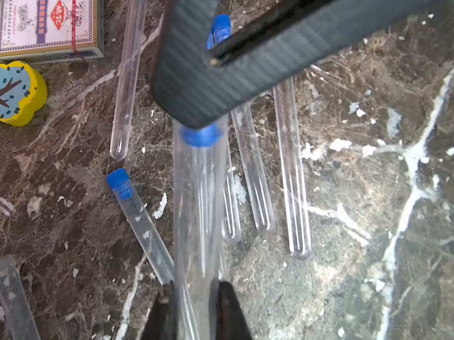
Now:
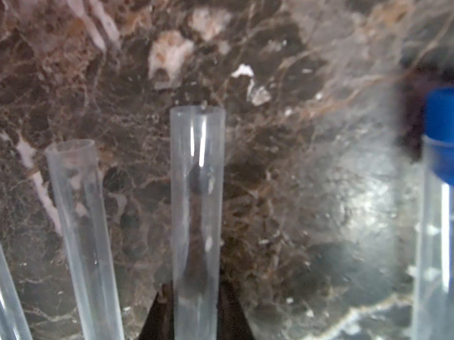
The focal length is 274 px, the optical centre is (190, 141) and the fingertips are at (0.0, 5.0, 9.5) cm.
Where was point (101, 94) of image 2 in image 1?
[11, 233]
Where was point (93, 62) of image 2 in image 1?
[5, 222]
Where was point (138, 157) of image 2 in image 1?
[32, 252]
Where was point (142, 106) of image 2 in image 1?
[29, 229]
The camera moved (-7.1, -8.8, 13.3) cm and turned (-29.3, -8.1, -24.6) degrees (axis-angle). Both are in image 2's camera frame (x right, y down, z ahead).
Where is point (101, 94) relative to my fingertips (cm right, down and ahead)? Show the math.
Same point in image 1: (11, 233)
Lens distortion: small, but non-square pixels can throw off triangulation
Estimated depth ≈ 9.1 cm
Right of the camera ≈ -2.9 cm
Down from the camera ≈ -1.4 cm
From the fingertips = (right, down, depth) − fingertips = (-2.9, -1.4, 9.1) − (0.0, 5.0, 9.5) = (-2.9, -6.4, -0.4) cm
Between the fingers? no
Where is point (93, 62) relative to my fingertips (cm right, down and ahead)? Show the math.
Same point in image 1: (5, 222)
Lens distortion: small, but non-square pixels can throw off triangulation
Estimated depth ≈ 8.9 cm
Right of the camera ≈ -3.1 cm
Down from the camera ≈ -2.4 cm
From the fingertips = (right, down, depth) − fingertips = (-3.1, -2.4, 8.9) − (0.0, 5.0, 9.5) = (-3.1, -7.4, -0.6) cm
Between the fingers? no
